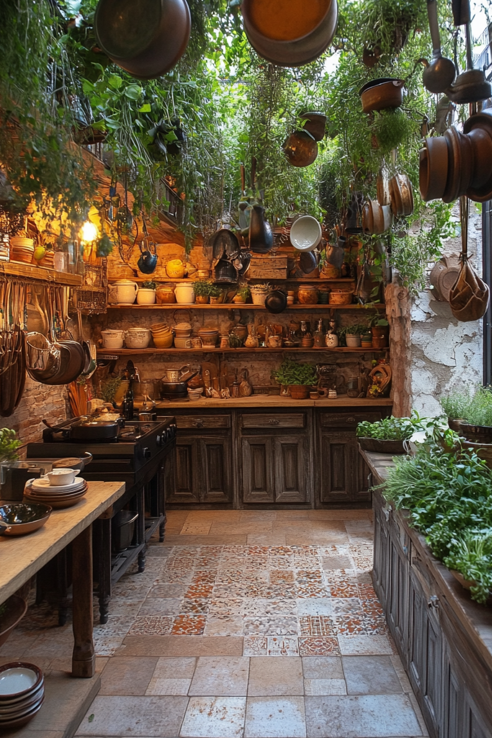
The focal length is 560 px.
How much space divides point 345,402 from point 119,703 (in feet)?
11.0

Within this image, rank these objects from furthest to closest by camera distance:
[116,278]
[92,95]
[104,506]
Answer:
[116,278] → [104,506] → [92,95]

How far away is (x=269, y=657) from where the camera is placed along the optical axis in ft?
10.1

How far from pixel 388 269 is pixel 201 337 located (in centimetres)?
226

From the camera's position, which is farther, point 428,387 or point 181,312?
point 181,312

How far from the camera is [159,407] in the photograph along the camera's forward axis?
5.54 metres

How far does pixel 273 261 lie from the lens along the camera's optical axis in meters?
5.89

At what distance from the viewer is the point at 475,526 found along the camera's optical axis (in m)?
1.92

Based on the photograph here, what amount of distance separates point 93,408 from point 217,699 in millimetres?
2947

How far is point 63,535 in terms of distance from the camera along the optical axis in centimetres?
226

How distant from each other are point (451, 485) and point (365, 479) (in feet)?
10.9

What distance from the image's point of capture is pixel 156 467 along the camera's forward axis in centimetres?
435

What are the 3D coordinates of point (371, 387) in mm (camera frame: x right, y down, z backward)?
(1254, 179, -5595)

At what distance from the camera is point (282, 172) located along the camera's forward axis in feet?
11.9

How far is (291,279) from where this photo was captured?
5968 mm

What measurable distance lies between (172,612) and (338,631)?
104cm

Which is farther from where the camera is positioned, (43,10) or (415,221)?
(415,221)

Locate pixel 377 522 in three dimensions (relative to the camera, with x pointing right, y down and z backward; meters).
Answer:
(0.84, 0.98, -3.61)

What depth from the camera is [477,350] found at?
428 cm

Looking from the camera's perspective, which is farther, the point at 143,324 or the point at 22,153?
the point at 143,324

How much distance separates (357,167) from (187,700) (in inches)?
127

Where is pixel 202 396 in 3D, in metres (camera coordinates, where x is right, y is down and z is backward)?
(-0.46, 0.28, -5.90)

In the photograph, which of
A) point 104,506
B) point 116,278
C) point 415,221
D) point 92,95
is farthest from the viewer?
point 116,278
